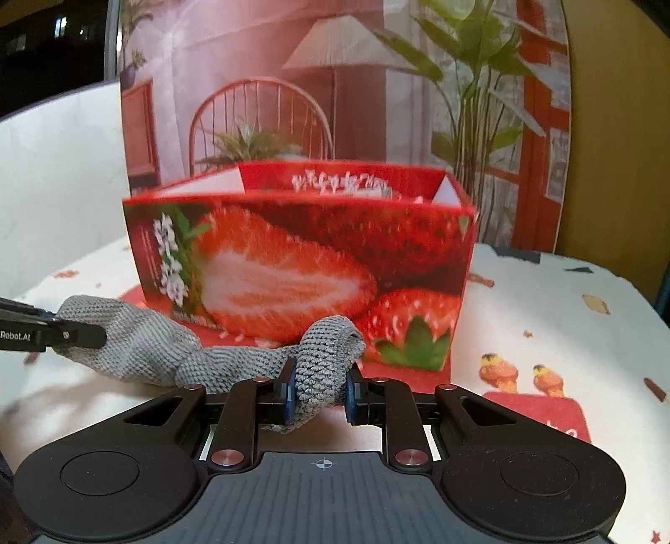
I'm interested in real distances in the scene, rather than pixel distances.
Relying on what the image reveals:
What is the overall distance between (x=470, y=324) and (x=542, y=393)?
10.8 centimetres

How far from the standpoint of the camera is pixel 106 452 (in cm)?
4.9

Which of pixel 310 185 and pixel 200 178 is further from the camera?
pixel 310 185

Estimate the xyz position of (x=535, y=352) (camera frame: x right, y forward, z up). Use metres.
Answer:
(0.201, 0.237, -0.056)

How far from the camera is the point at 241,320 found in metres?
0.269

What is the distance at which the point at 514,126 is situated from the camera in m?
0.457

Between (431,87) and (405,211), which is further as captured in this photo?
(431,87)

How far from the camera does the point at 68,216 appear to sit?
91.2cm

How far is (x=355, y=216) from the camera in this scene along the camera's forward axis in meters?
0.191

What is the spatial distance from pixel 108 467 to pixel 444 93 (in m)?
0.677

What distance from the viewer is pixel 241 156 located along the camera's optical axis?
2.298 feet

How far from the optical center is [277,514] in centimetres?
4.2

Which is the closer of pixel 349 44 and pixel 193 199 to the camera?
pixel 193 199

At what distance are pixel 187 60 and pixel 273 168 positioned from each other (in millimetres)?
562

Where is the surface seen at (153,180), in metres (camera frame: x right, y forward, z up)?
(-0.516, 0.835, 0.351)

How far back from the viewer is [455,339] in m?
0.266

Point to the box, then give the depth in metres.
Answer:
[302,260], 0.219 metres

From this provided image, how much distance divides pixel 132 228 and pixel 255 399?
0.864 feet
